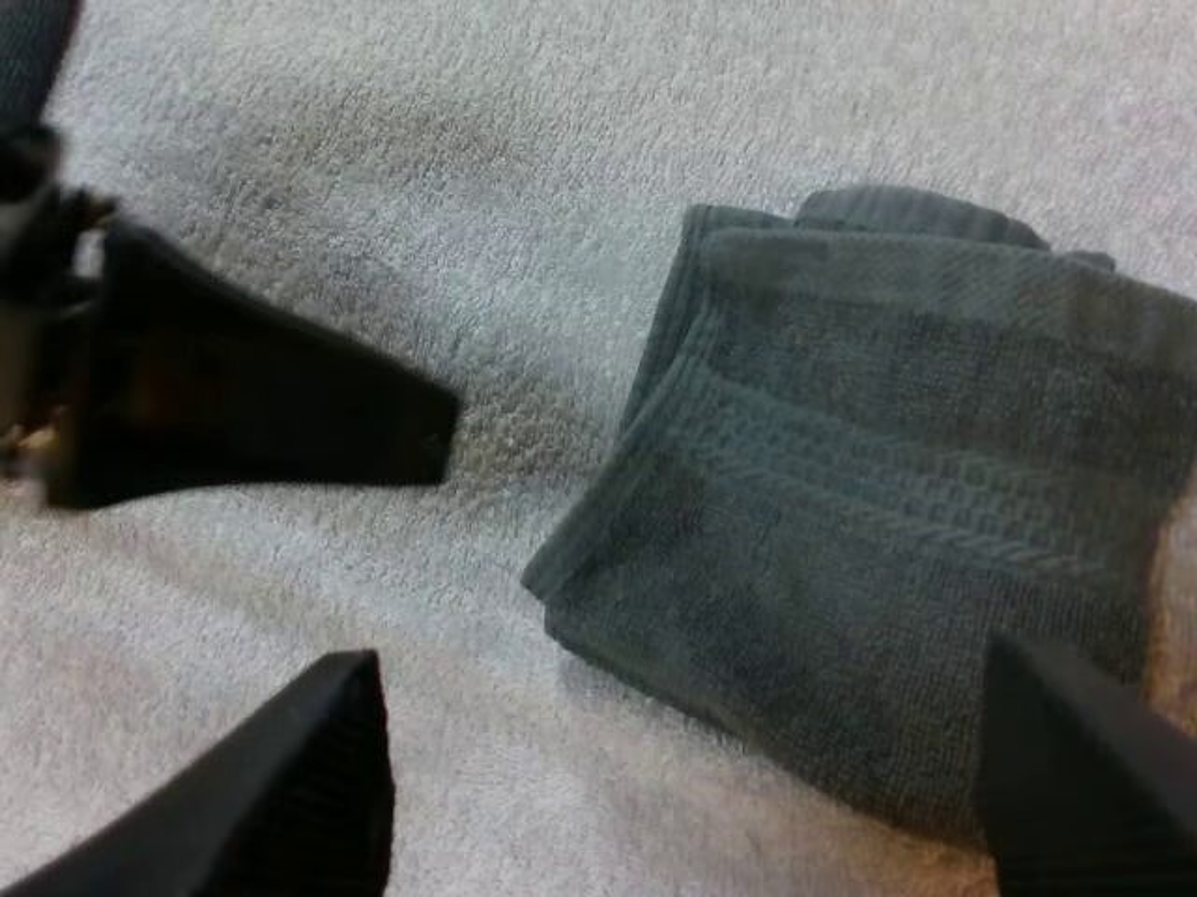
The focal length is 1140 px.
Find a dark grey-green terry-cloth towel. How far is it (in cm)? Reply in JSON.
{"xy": [908, 438], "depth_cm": 30.2}
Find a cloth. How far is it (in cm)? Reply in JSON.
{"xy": [455, 182], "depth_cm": 38.5}
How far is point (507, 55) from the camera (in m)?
0.392
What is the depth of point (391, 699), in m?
0.341
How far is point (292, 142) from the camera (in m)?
0.407
